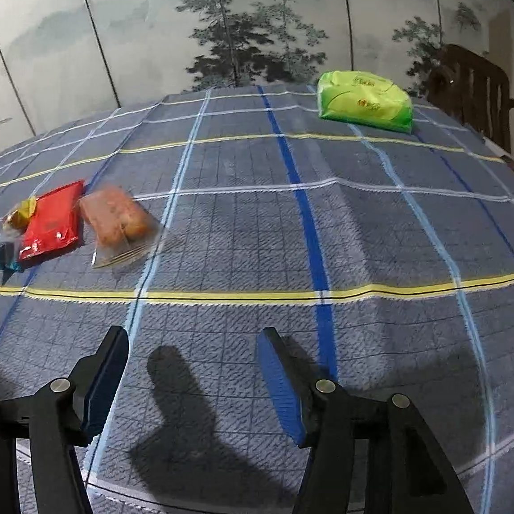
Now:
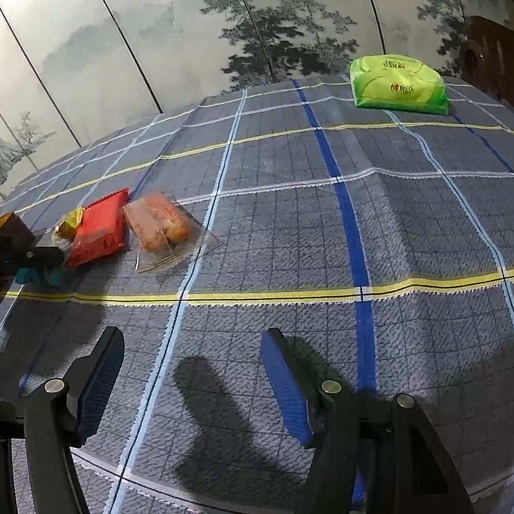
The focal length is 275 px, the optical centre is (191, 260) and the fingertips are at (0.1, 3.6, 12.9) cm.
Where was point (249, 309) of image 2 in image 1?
[210, 309]
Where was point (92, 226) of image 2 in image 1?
[45, 217]
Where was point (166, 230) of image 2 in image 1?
[124, 225]
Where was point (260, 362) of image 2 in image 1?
[224, 363]
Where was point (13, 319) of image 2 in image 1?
out of view
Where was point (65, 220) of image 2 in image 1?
[17, 209]
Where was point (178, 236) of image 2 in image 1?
[135, 232]
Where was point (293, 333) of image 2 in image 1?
[254, 334]
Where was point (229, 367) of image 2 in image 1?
[191, 367]
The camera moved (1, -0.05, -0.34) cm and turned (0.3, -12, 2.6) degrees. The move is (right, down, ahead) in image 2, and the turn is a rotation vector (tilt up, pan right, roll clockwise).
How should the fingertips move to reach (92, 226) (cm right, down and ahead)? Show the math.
In image 1: (45, 217)
Lens distortion: too large to triangulate
Depth ≈ 25.9 cm
Right of the camera ≈ -9.8 cm
Down from the camera ≈ -3.3 cm
From the fingertips = (right, down, depth) - fingertips = (-9.8, -3.3, 25.9) - (0.1, 3.6, 12.9) = (-9.9, -6.9, 13.0) cm
Between the fingers? no
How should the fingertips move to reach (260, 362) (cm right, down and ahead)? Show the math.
In image 1: (224, 363)
Lens distortion: too large to triangulate
Depth ≈ 12.1 cm
Right of the camera ≈ 3.3 cm
Down from the camera ≈ 4.9 cm
From the fingertips = (right, down, depth) - fingertips = (3.3, 4.9, 12.1) - (0.1, 3.6, 12.9) = (3.2, 1.3, -0.8) cm
Between the fingers? maybe
